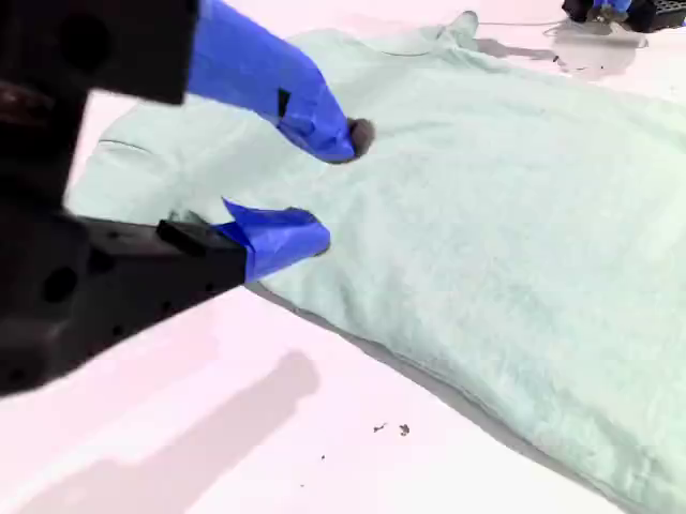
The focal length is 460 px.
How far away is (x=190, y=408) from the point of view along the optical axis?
0.444 ft

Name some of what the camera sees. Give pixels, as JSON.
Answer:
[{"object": "tshirt", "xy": [513, 215]}]

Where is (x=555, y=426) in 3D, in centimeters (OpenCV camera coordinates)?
(5.4, 5.6, 13.4)

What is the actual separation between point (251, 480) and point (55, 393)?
6.6 cm

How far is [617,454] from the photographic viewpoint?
13.0cm

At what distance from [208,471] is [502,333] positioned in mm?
99

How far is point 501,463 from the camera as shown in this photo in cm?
12.7

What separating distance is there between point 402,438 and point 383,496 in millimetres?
16

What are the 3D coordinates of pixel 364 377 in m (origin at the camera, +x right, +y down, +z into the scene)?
(-0.001, 0.044, 0.143)

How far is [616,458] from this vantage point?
0.129 meters

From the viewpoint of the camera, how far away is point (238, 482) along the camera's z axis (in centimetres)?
12.2

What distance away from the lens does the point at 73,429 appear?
131mm

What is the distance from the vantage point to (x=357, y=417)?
13.4cm

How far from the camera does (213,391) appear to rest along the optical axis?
0.139 m
